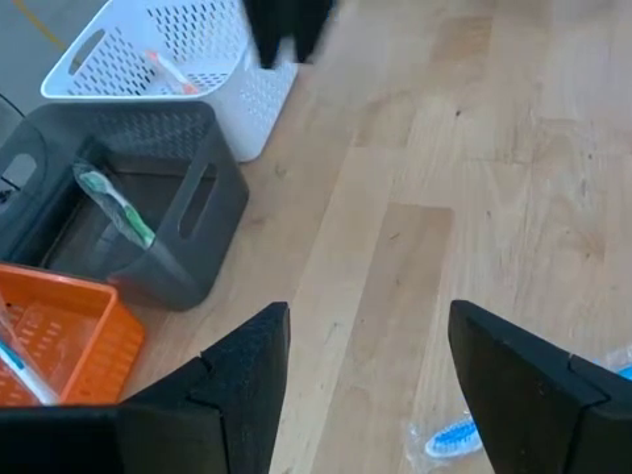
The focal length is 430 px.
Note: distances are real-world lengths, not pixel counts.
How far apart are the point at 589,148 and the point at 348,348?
217 mm

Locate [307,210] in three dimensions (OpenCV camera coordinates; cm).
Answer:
(-0.6, -2.1, 33.4)

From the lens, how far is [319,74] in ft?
1.357

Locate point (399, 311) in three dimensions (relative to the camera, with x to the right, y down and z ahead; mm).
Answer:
(54, 48, 272)

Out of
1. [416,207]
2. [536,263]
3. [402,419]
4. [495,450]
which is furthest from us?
[416,207]

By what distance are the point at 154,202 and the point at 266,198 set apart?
11.1 centimetres

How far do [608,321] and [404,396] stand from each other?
122 millimetres

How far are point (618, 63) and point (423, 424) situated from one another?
307mm

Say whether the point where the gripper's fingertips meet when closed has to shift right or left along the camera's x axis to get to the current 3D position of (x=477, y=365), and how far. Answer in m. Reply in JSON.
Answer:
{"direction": "right", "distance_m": 0.021}

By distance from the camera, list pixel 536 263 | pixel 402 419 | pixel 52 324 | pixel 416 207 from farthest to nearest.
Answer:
pixel 52 324 > pixel 416 207 > pixel 536 263 > pixel 402 419

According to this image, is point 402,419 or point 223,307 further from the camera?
point 223,307

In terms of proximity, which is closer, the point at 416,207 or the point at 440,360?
the point at 440,360

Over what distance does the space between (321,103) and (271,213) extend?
12.2 centimetres

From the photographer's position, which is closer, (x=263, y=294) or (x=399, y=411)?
(x=399, y=411)

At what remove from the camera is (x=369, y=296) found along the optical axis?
0.927ft

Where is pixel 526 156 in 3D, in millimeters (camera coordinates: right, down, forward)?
(151, -58, 302)

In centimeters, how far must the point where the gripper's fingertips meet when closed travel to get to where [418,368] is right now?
16.0

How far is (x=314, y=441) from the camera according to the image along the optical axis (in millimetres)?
247

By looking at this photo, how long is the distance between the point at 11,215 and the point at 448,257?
35.1 centimetres

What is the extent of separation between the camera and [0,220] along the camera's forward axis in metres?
0.351

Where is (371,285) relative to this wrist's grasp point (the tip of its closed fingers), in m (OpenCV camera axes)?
(0.025, 0.012, 0.178)

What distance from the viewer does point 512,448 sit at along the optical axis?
0.246 ft

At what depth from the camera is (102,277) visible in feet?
1.189

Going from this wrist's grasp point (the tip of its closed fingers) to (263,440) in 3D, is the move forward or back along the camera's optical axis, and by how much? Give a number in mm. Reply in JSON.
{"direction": "back", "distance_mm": 27}

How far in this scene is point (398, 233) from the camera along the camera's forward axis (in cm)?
30.0

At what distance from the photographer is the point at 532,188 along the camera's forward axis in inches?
11.34

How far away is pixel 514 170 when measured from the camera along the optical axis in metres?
0.299
